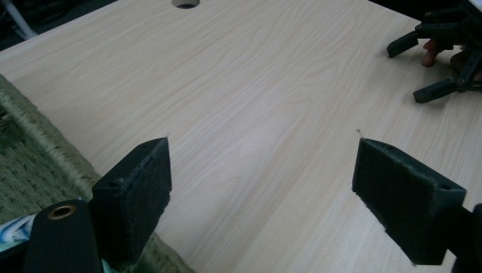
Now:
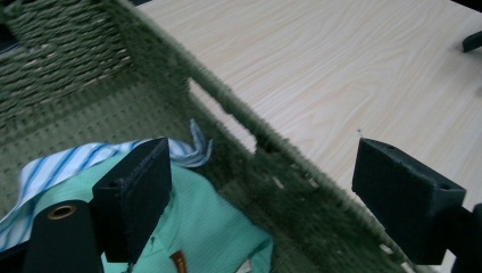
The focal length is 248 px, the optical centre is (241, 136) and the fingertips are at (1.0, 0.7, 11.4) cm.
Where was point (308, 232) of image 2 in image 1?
out of view
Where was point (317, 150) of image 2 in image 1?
[245, 189]
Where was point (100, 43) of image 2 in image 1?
out of view
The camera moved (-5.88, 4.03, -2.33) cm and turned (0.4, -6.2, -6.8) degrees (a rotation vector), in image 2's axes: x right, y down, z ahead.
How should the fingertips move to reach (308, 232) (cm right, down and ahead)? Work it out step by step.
Same point in image 1: out of view, so can't triangulate
Estimated depth ~ 17.6 cm
Right of the camera = (x - centre x) * depth / focal length = (308 - 241) * 17.6 / 248 = 4.8 cm
Down from the camera = (y - centre y) * depth / focal length = (232 - 136) * 17.6 / 248 = 6.8 cm
From the fingertips = (right, down, depth) - fingertips = (4.8, 6.8, 17.6) - (1.0, 0.7, 11.4) = (3.8, 6.1, 6.2) cm
Between the fingers? no
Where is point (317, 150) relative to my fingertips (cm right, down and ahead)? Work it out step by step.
Same point in image 1: (245, 189)
Lens distortion: small
Corrected for the turn = (245, 189) rotated by (-0.4, 6.2, 6.8) degrees = (265, 193)
Shift in x = 265 - 317 = -52 px
Pixels from centre = 265 - 241 = 24 px
Depth = (focal length * move right - pixels from centre * move ahead) / shift = (248 * (-5.88) - 24 * (-2.33)) / (-52) = (-1458.24 - (-55.92)) / (-52) = -1402.32 / (-52) = 27.0 cm
Right of the camera = (x - centre x) * depth / focal length = (317 - 241) * 27.0 / 248 = 8.3 cm
Down from the camera = (y - centre y) * depth / focal length = (150 - 136) * 27.0 / 248 = 1.5 cm
From the fingertips = (right, down, depth) - fingertips = (8.3, 1.5, 27.0) - (1.0, 0.7, 11.4) = (7.3, 0.8, 15.6) cm
Between the fingers? no
